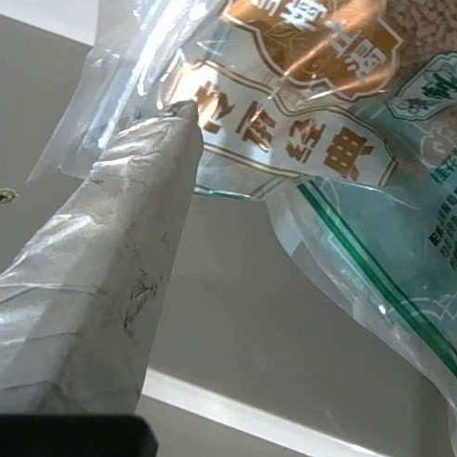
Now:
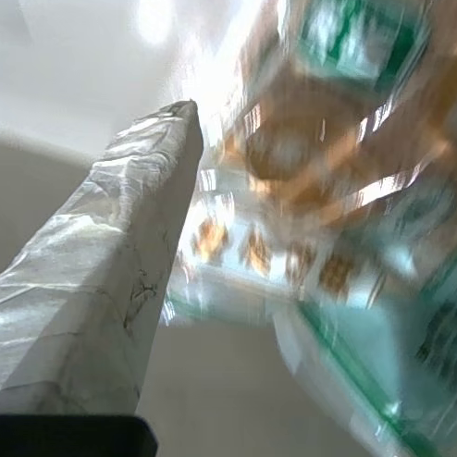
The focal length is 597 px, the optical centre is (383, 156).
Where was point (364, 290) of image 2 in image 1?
[375, 169]
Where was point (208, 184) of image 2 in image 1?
[208, 48]
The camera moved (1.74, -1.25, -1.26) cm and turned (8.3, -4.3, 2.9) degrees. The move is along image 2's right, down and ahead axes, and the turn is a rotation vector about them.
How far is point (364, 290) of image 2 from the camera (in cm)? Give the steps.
Match in image 1: (375, 169)
Lens distortion: small
With the camera's turn undone = (375, 169) rotated by (-8.3, 4.3, -2.9) degrees = (423, 256)
Parallax in x = 423 - 364 = 59 px
Pixels from centre = 423 - 383 = 40 px
Depth = (focal length * move right - pixels from centre * move ahead) / parallax = (597 * 1.74 - 40 * (-1.26)) / 59 = (1038.78 - (-50.4)) / 59 = 1089.18 / 59 = 18.5 cm
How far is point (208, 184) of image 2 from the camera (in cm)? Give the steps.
Match in image 1: (208, 48)
Lens distortion: small
With the camera's turn undone = (208, 48) rotated by (-8.3, 4.3, -2.9) degrees = (255, 144)
Parallax in x = 255 - 208 = 47 px
Pixels from centre = 255 - 383 = -128 px
Depth = (focal length * move right - pixels from centre * move ahead) / parallax = (597 * 1.74 - (-128) * (-1.26)) / 47 = (1038.78 - 161.28) / 47 = 877.5 / 47 = 18.7 cm
